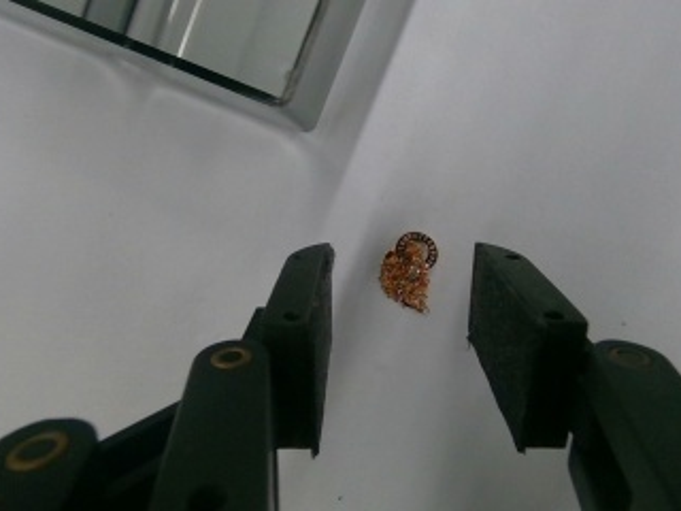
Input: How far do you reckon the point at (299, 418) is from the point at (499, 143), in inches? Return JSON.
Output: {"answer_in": 3.7}
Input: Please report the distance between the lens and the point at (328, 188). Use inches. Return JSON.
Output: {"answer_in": 5.4}
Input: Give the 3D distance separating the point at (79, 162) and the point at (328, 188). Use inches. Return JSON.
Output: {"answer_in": 3.1}
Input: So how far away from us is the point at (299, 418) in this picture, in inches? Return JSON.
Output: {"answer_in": 3.0}
